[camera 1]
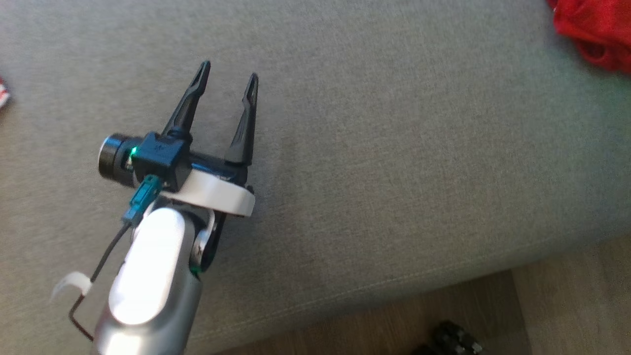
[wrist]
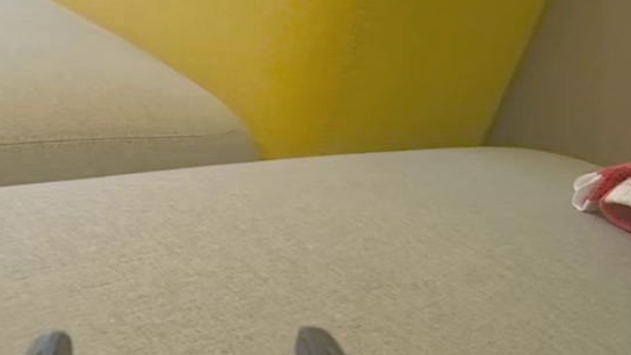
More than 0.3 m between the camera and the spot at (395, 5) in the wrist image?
Yes
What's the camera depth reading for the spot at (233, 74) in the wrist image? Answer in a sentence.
As far as I can tell, the spot at (233, 74) in the wrist image is 0.726 m from the camera.
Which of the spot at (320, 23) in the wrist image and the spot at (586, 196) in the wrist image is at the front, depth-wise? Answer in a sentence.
Weighing the spot at (320, 23) in the wrist image against the spot at (586, 196) in the wrist image for camera distance, the nearer is the spot at (586, 196) in the wrist image.
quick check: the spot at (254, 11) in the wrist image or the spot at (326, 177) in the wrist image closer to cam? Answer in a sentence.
The spot at (254, 11) in the wrist image and the spot at (326, 177) in the wrist image differ in depth, and the closer of them is the spot at (326, 177) in the wrist image.
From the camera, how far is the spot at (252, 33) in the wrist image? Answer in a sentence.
The range from the camera to the spot at (252, 33) in the wrist image is 0.703 m.
